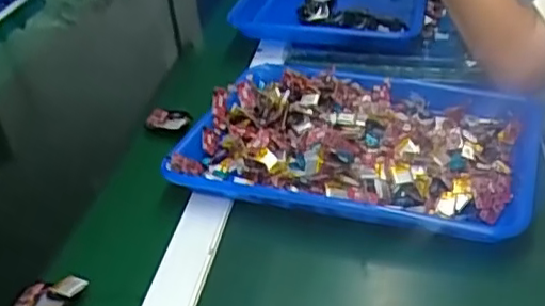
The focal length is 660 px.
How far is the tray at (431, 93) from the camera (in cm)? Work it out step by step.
Endpoints: (174, 145), (535, 205)
Actual size ≈ 37.3 cm
Size in pixels = √((535 - 174)² + (205 - 145)²) = 366 px
Distance from the camera = focal length · actual size / size in pixels = 660 · 37.3 / 366 = 67.3 cm
